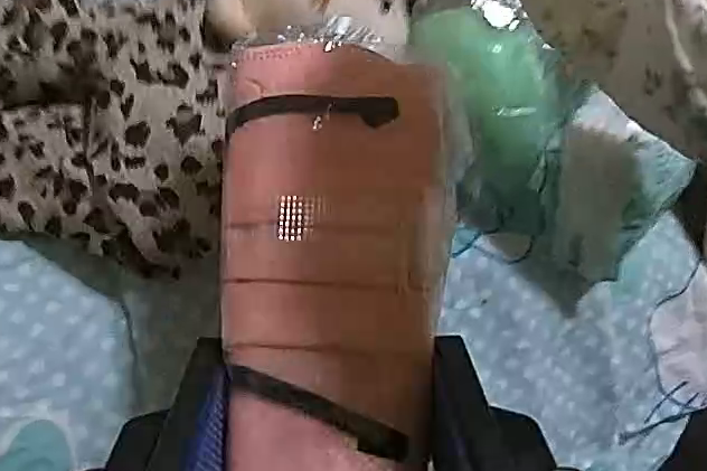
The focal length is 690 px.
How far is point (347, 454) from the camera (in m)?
0.10
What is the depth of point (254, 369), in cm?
10.7
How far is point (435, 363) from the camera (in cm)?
11.2
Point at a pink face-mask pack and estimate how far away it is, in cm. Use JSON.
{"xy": [337, 199], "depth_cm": 11.6}
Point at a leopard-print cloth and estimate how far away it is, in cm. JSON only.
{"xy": [45, 113], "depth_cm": 16.6}
